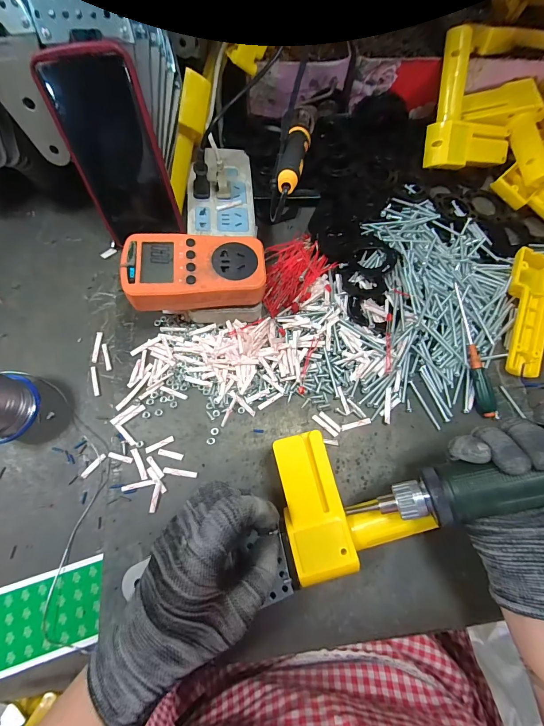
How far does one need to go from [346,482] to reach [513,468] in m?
0.141

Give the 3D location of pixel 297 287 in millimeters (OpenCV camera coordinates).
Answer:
(29, -86, 369)

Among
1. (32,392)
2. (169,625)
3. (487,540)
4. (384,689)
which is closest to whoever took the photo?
(169,625)

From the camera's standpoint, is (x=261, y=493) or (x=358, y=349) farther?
(x=358, y=349)

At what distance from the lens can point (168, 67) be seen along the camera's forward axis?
1.126ft

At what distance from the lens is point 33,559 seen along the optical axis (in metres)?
0.277

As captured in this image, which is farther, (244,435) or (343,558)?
(244,435)

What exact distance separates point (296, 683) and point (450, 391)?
0.998 ft

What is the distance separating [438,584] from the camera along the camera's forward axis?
0.959ft

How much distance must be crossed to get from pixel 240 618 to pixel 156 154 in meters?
0.394

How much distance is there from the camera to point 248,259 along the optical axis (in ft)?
1.000

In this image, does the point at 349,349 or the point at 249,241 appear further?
the point at 349,349

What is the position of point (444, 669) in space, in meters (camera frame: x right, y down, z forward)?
(0.163, 0.290, 0.307)

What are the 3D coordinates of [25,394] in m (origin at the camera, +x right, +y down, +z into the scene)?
(-0.237, 0.030, 0.311)

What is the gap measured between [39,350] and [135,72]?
0.273 metres

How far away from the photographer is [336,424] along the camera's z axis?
0.329 meters

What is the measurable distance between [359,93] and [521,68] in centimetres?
21.6

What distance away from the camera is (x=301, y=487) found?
10.25 inches

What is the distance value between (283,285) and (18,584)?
0.366 m

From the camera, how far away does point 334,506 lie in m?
0.256

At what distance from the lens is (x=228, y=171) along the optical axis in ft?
1.276

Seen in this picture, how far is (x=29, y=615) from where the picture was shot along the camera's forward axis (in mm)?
263

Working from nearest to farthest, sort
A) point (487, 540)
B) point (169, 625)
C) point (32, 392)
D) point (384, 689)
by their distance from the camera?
point (169, 625), point (487, 540), point (384, 689), point (32, 392)
